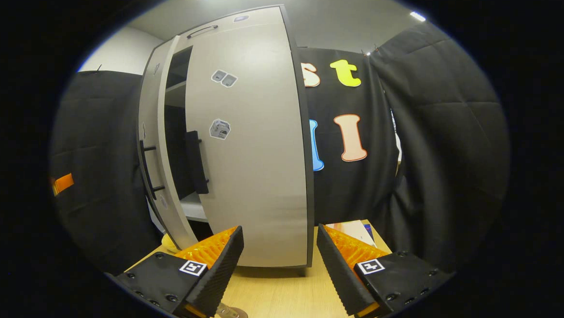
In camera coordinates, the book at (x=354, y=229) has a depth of 21.8 in.
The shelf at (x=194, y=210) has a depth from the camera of 17.0 in.
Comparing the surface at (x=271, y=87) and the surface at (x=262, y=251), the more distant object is the surface at (x=262, y=251).
